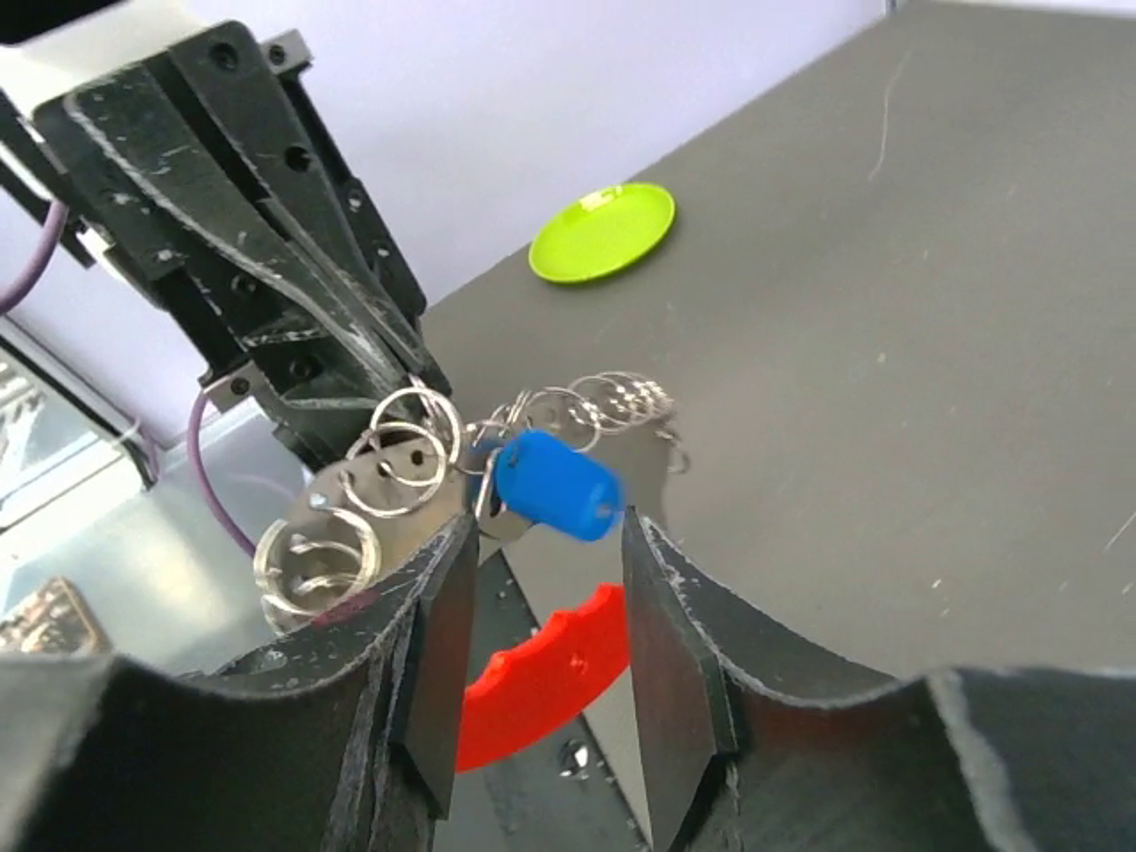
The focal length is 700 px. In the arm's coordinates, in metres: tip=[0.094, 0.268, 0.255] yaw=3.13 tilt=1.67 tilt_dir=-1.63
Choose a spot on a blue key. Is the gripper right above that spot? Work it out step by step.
Blue key: pixel (551, 483)
Going straight down, the gripper lands at: (756, 844)
Gap right in the image ≈ 0.001 m
Gap up in the image ≈ 0.010 m
Image right, in the arm's axes = (cos(yaw), sin(yaw)) = (cos(3.13), sin(3.13)) = (-1.000, 0.012)
Image up, in the arm's axes = (-sin(yaw), cos(yaw)) = (-0.012, -1.000)
Move = gap right × image right + gap up × image up = 0.001 × (-1.000, 0.012) + 0.010 × (-0.012, -1.000) = (-0.001, -0.010) m
New position = tip + move = (0.094, 0.268) + (-0.001, -0.010) = (0.093, 0.258) m
Distance to move = √((-0.001)² + (-0.010)²) = 0.010 m
Lined up (within 0.02 m)? 0.010 < 0.02, so yes
